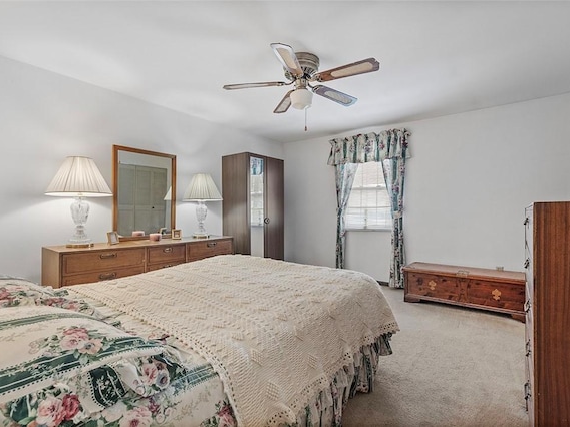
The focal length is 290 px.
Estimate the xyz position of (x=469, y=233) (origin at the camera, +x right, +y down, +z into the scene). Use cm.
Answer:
(255, 27, 402)

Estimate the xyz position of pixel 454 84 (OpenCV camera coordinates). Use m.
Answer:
(1.81, -1.38, 3.12)

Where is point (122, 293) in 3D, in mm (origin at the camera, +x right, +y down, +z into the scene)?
(-880, 434, 1601)

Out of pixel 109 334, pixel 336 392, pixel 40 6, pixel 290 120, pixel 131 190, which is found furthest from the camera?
pixel 290 120

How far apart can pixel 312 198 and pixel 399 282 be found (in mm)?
2091

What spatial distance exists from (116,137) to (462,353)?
407 centimetres

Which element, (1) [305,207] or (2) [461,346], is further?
(1) [305,207]

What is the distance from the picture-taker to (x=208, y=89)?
3234 mm

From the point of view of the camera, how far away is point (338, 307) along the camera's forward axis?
1.60 metres

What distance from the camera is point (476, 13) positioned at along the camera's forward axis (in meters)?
1.99

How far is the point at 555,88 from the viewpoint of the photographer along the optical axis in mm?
3243

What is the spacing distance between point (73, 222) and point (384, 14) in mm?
3327

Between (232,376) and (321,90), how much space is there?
224 cm

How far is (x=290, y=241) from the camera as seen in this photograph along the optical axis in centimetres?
580

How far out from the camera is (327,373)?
1.35m

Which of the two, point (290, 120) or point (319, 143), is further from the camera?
point (319, 143)

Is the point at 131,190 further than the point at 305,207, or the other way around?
the point at 305,207

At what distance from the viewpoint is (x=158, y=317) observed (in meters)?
1.27

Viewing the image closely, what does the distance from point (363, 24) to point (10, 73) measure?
3.03m

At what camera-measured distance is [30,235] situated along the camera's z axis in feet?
9.00

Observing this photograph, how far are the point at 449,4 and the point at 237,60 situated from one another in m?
1.64

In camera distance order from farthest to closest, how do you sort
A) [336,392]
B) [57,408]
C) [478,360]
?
1. [478,360]
2. [336,392]
3. [57,408]

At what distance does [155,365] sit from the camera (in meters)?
0.81
